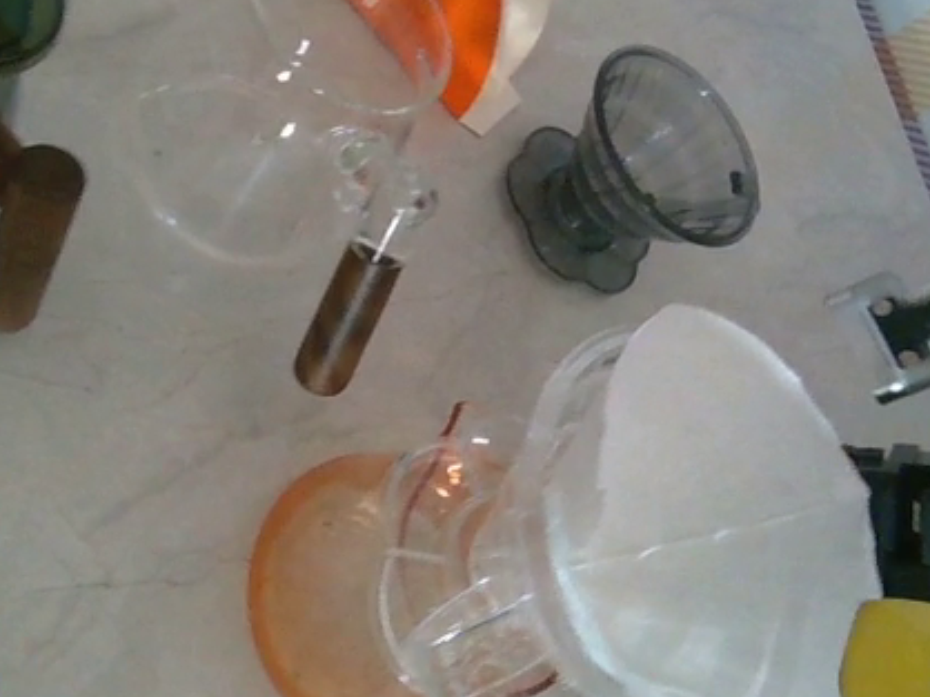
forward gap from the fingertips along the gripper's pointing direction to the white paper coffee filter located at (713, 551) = 7.0 centimetres
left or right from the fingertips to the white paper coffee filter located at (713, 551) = right
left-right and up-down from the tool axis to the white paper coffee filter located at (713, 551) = 6.3 centimetres to the right, 4.8 centimetres down
